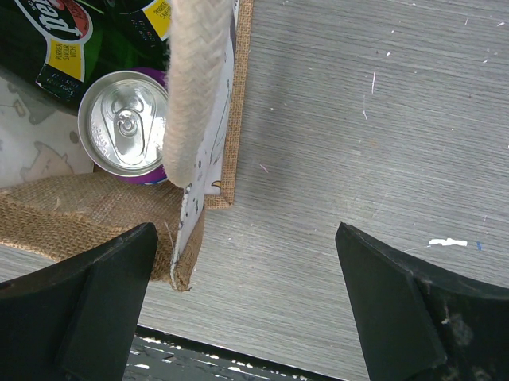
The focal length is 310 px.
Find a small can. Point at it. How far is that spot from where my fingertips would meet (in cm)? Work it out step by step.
Where the fingertips would meet: at (245, 231), depth ~ 14.9 cm
Small can: at (124, 106), depth ~ 15.9 cm
Forward = object depth - fingertip depth = 15.9 - 14.9 = 1.0 cm
Right of the fingertips ~ -6.2 cm
Down from the fingertips ~ -6.3 cm
Straight-line distance = sqrt(forward**2 + right**2 + down**2) = sqrt(1.0**2 + (-6.2)**2 + (-6.3)**2) = 8.9 cm
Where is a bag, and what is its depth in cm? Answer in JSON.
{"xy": [57, 217], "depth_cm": 15.3}
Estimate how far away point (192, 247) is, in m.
0.154
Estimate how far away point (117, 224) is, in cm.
15.8
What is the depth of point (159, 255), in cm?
14.9
